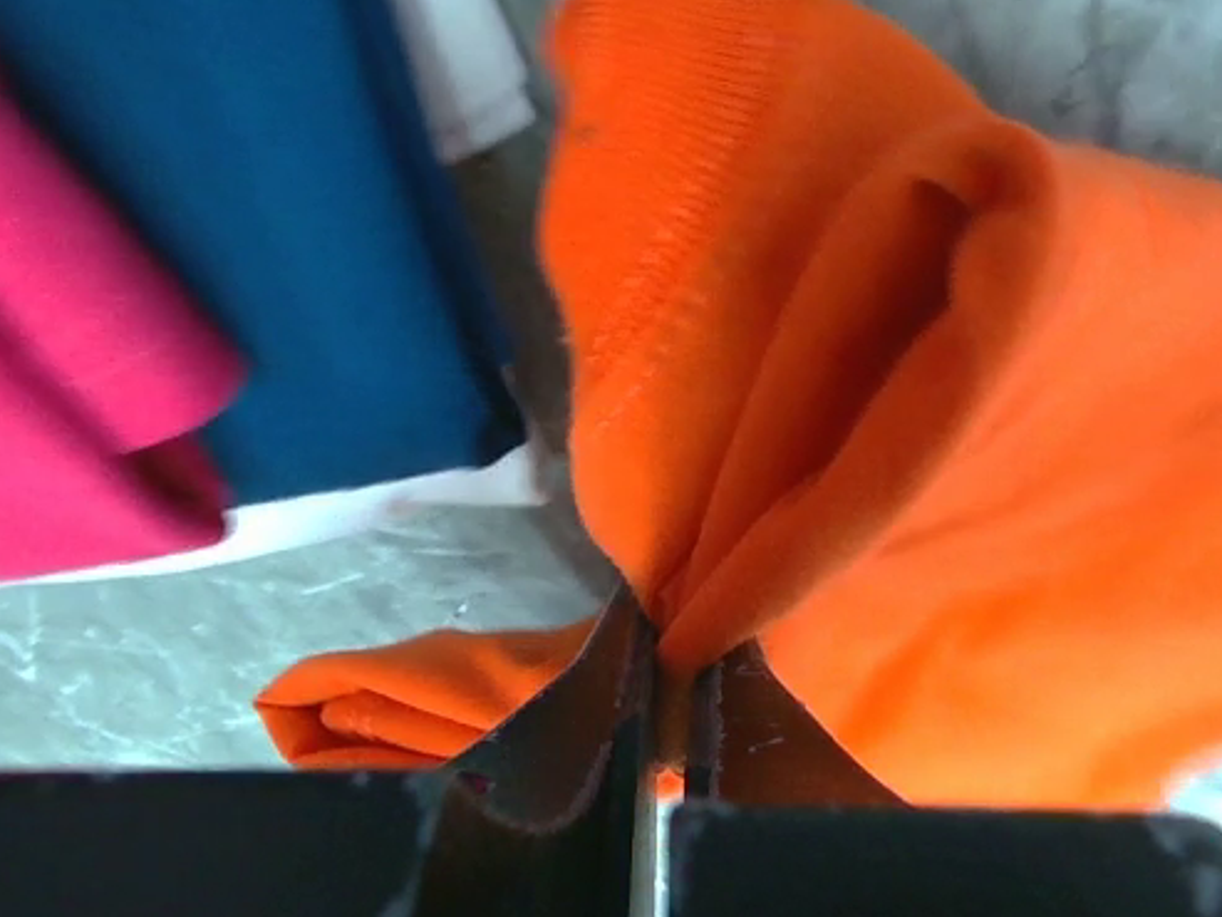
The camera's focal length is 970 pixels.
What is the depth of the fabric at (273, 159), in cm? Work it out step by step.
Real size: about 4.1 cm
Edges: (127, 209), (418, 110)
Size in the image = sqrt((418 - 127)^2 + (209 - 110)^2) = 307 px
Distance = focal length * real size / size in the image = 970 * 4.1 / 307 = 13.0 cm
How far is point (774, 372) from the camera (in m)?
0.124
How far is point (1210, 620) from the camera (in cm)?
21.2
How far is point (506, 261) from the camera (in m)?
0.189
